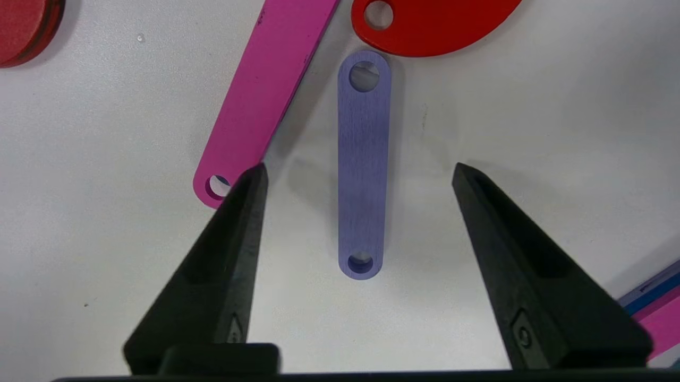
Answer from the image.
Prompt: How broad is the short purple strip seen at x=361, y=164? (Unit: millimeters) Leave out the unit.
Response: 18

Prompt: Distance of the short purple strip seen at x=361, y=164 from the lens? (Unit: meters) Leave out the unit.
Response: 0.127

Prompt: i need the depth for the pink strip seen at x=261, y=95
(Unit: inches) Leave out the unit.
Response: 4.6

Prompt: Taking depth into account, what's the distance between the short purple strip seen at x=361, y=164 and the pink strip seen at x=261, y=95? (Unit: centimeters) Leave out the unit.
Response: 4.3

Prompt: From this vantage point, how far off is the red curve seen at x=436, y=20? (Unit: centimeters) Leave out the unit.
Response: 10.7

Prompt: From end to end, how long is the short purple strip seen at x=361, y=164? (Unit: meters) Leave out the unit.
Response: 0.089

